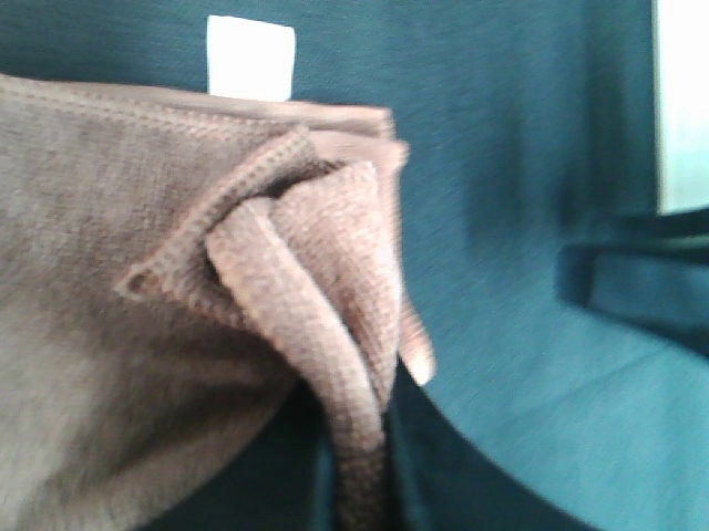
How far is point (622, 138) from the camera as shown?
1.162 feet

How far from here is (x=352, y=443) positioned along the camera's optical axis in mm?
85

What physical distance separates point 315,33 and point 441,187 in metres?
0.09

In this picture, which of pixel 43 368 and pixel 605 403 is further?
pixel 605 403

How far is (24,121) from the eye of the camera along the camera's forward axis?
0.14 metres

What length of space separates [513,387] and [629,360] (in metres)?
0.13

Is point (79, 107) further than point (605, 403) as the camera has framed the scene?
No

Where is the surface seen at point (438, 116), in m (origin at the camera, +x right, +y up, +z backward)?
(0.039, 0.057, -0.250)

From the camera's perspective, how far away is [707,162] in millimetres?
359

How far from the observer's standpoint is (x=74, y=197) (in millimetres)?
145

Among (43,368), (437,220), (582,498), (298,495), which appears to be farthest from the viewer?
(582,498)

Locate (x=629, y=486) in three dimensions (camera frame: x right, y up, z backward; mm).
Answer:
(192, -170, -382)

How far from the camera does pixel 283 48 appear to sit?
0.652ft

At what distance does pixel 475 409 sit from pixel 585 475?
12.5 cm

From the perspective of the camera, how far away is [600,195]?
34.1cm

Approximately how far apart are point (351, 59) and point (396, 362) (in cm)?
14.9

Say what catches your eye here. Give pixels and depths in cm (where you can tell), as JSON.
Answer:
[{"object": "tag", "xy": [253, 56], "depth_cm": 19.2}, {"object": "towel", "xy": [334, 287]}]

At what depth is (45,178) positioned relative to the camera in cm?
14.2
